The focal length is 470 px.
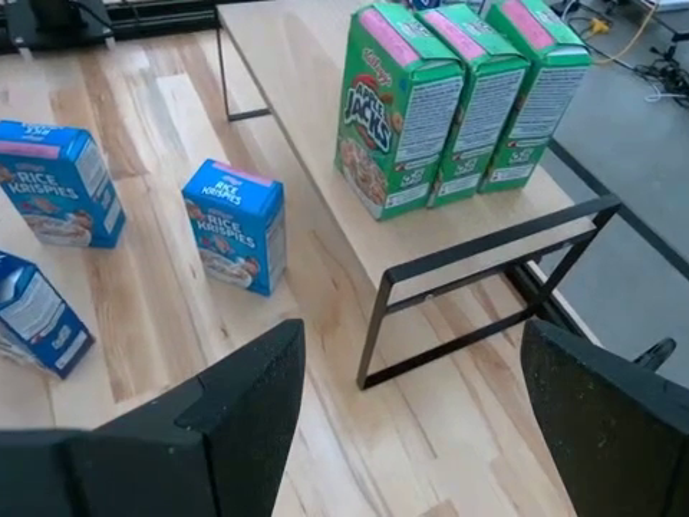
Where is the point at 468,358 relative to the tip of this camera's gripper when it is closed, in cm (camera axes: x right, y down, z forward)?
(10.3, 7.8, 33.7)

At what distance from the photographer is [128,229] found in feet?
1.659

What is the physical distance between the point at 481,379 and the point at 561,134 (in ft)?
6.452

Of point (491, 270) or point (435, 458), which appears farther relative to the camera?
point (435, 458)

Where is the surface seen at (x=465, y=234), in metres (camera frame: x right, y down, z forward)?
(0.093, -0.018, 0.350)

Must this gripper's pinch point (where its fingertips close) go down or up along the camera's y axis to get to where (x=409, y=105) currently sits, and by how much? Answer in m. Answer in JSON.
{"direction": "up", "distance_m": 0.107}

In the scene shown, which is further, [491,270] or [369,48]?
[491,270]

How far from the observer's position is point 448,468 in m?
0.382

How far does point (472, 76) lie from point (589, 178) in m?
1.902

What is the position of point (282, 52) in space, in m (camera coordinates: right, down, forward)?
(-0.062, -0.205, 0.468)

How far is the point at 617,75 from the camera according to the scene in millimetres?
2433

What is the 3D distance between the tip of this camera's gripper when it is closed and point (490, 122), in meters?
0.239

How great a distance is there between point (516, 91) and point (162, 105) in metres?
0.497

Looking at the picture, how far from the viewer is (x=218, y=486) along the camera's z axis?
0.064m

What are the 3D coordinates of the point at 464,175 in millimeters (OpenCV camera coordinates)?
(89, -61, 341)

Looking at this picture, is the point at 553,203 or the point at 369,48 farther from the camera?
the point at 553,203

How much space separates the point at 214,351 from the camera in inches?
16.94

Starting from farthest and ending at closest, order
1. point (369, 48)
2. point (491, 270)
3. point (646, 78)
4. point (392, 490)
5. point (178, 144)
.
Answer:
point (646, 78) > point (178, 144) > point (392, 490) > point (491, 270) > point (369, 48)

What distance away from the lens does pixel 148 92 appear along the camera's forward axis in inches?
25.41

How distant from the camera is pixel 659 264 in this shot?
165.0cm

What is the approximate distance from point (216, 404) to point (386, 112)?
0.251 meters

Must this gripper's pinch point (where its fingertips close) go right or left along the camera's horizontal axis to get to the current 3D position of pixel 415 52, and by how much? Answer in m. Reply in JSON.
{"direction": "right", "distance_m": 0.023}

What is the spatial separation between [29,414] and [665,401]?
0.452 metres

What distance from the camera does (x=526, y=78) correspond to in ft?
0.960

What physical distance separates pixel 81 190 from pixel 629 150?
2.284m

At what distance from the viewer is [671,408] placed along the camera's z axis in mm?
62

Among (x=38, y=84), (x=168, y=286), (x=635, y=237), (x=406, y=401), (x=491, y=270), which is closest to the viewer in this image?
(x=491, y=270)
